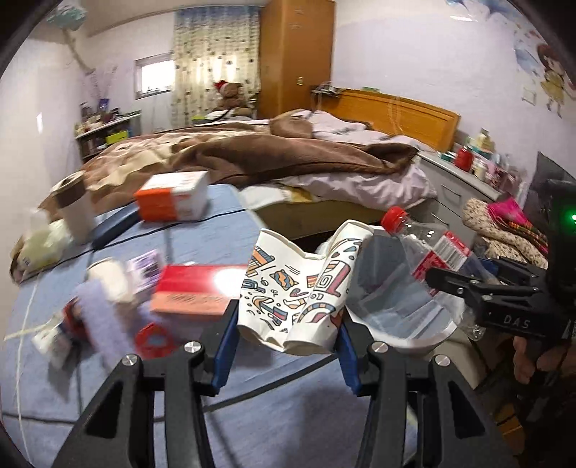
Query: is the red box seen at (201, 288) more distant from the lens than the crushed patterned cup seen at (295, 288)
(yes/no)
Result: Yes
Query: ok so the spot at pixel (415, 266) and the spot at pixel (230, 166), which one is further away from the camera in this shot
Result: spot at pixel (230, 166)
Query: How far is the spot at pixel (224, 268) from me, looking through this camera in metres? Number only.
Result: 0.221
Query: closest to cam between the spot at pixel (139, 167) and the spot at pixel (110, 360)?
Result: spot at pixel (110, 360)
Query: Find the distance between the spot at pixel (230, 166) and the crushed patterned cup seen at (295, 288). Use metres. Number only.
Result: 0.695
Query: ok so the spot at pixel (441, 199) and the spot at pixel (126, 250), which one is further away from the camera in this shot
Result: spot at pixel (441, 199)
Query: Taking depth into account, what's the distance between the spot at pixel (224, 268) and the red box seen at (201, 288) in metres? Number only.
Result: 0.032
